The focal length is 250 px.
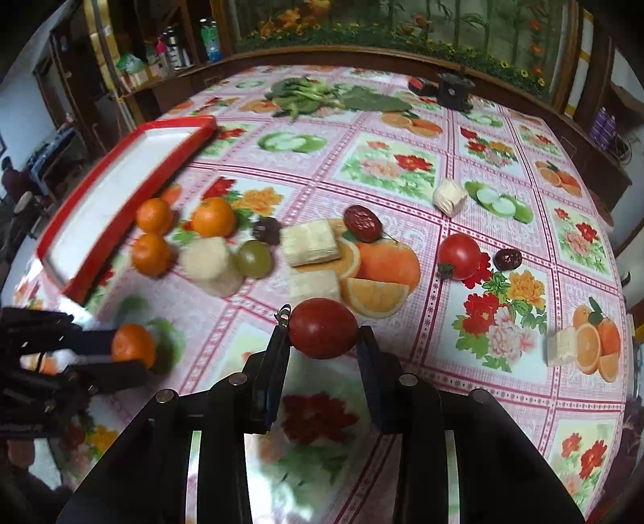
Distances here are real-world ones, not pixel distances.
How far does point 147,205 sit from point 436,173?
0.28m

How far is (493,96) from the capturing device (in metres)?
0.72

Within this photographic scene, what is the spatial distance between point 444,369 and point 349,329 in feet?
0.24

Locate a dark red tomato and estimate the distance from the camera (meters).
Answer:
(324,329), 0.105 meters

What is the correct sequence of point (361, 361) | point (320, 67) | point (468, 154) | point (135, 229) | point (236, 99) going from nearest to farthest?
1. point (361, 361)
2. point (135, 229)
3. point (468, 154)
4. point (236, 99)
5. point (320, 67)

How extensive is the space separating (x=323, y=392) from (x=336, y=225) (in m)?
0.12

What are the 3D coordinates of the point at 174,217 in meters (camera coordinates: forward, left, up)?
(0.210, 0.144, 0.050)

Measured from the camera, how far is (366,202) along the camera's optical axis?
0.660 feet

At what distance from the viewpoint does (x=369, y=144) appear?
0.25 meters

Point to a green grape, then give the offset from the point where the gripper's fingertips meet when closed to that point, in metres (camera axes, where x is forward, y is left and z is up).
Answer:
(254,258), offset (0.028, 0.044, 0.043)

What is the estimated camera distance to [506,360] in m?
0.12

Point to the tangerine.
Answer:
[133, 345]

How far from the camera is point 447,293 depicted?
154mm

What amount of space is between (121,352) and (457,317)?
215mm

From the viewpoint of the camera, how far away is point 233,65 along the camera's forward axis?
999 mm

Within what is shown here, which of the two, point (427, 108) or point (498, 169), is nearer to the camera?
point (498, 169)

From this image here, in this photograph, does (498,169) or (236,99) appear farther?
(236,99)

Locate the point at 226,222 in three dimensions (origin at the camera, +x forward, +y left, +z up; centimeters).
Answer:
(17.7, 7.1, 3.5)

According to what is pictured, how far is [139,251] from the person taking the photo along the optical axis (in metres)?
0.15

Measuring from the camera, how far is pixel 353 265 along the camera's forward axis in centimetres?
17.1
